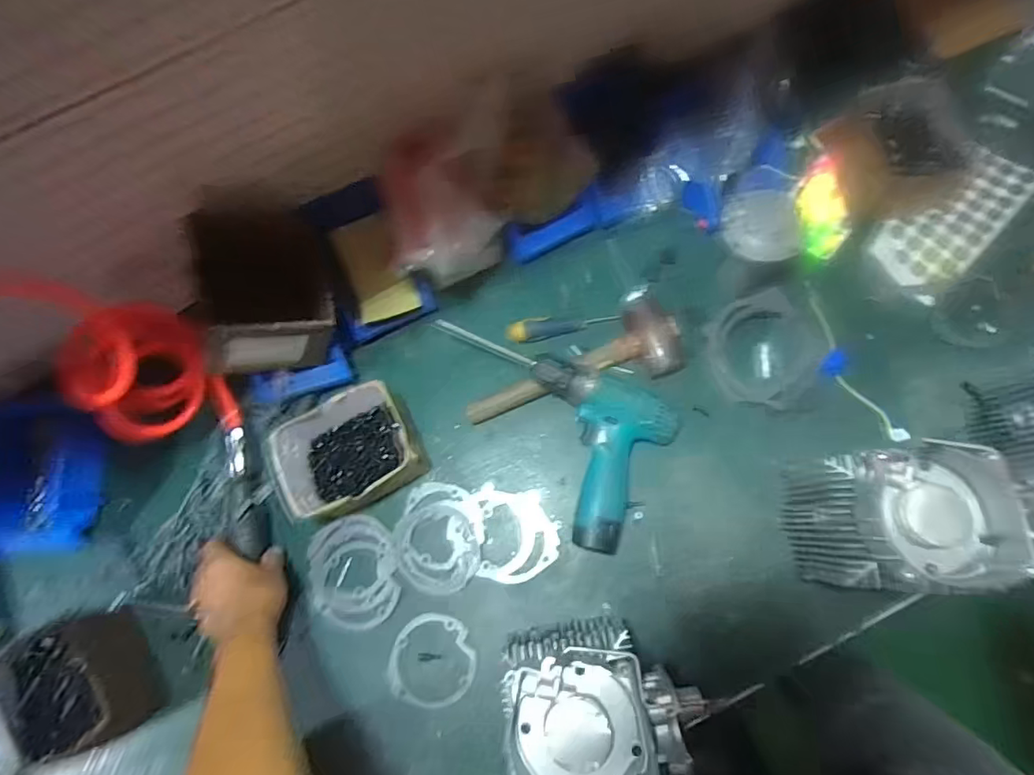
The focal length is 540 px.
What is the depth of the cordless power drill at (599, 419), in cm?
64.3
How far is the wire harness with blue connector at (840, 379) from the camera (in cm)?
64.8
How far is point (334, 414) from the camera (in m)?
0.59
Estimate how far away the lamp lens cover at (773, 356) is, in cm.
64.8
